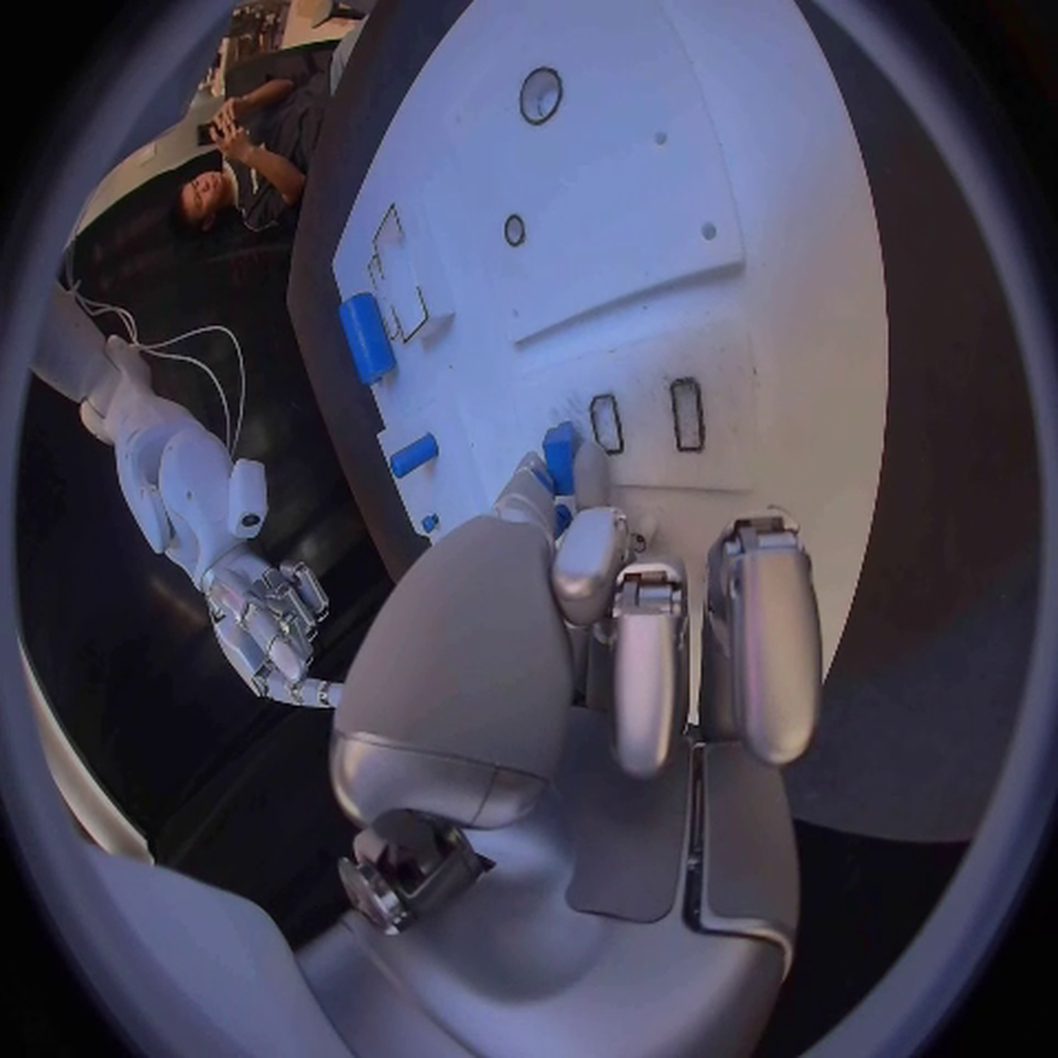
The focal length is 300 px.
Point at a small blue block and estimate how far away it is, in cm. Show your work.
Position in the image: (362, 320)
Endpoints: (353, 295), (380, 377)
Size in the image = √((380 − 353)² + (377 − 295)²) = 86 px
Actual size ≈ 6.3 cm
Depth = focal length × actual size ÷ size in the image = 300 × 6.3 ÷ 86 = 22.0 cm
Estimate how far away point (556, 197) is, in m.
0.095
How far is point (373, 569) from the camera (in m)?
1.123
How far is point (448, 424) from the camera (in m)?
0.213
